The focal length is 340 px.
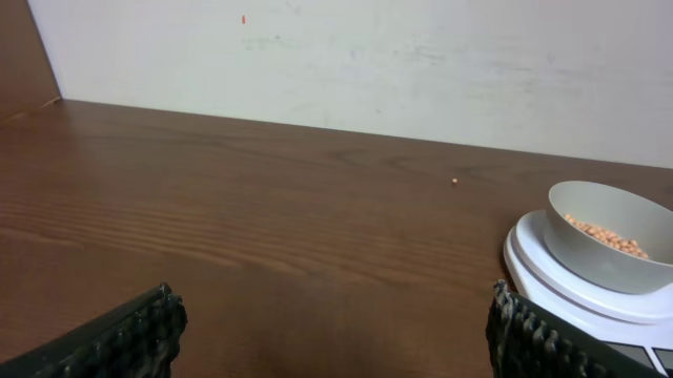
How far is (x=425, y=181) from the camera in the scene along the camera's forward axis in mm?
485

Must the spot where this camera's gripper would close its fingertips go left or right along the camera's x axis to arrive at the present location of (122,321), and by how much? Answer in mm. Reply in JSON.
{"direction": "left", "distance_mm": 47}

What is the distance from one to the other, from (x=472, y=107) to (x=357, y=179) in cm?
25.6

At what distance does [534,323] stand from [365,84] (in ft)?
1.730

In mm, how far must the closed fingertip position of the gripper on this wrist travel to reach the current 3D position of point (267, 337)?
191

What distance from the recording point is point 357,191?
1.465ft

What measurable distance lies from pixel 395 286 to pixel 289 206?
0.521 feet

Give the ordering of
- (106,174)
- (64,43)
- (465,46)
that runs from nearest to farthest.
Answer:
1. (106,174)
2. (465,46)
3. (64,43)

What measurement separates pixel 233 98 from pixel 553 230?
51.4cm

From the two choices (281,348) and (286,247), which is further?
(286,247)

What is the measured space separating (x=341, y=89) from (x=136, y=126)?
340 millimetres

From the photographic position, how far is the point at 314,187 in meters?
0.445

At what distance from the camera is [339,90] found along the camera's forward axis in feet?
1.885

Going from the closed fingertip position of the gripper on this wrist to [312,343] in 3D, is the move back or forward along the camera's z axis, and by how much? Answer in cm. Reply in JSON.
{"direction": "forward", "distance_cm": 16.4}

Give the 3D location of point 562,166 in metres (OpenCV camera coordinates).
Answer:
(0.377, -0.039, 0.572)

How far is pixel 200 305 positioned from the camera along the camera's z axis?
10.96 inches

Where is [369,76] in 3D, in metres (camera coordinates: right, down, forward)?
(0.050, -0.186, 0.558)

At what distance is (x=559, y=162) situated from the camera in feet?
1.915

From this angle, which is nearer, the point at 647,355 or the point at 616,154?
the point at 647,355

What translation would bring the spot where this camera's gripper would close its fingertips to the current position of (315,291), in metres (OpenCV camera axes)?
(-0.019, 0.056, 0.207)

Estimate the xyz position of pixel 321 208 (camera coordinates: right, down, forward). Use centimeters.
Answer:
(-2.1, 2.2, 40.7)

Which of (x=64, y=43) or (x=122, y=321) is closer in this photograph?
(x=122, y=321)

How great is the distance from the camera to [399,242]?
37.0 centimetres

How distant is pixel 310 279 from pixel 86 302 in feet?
0.593

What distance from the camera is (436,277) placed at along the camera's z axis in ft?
1.081

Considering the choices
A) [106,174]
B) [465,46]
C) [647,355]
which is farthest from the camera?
[465,46]

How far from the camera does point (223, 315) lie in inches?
10.74
